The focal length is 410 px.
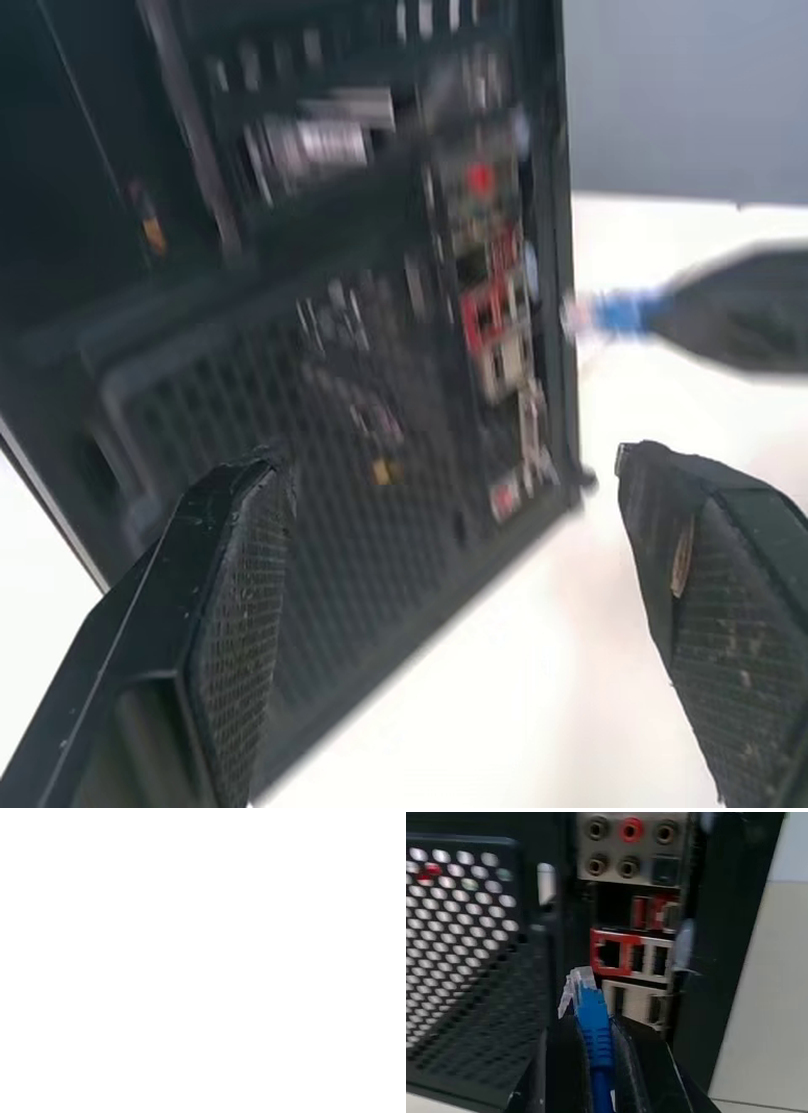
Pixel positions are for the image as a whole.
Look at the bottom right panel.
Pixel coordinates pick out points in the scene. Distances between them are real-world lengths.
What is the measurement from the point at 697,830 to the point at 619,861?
2.6cm

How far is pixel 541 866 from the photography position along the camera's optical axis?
15.0 cm

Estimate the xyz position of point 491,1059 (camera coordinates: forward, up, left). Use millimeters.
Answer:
(217, -53, 63)

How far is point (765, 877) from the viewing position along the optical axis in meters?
0.129

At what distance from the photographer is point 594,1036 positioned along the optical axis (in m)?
0.090

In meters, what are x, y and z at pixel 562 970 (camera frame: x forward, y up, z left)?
(0.172, -0.004, 0.019)

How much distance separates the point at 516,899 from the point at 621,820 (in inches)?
1.96

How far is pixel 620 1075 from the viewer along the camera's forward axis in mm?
77

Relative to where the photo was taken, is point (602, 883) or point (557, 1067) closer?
point (557, 1067)

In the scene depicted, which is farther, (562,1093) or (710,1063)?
(710,1063)

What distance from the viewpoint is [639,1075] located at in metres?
0.070

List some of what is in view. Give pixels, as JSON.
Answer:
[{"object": "blue ethernet cable", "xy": [596, 1056]}]

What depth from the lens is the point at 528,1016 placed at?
0.629ft

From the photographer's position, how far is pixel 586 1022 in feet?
0.306

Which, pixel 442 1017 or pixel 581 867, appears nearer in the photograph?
pixel 581 867

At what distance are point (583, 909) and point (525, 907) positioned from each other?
23mm

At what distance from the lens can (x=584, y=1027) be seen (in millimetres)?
92

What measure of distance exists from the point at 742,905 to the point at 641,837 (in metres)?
0.038
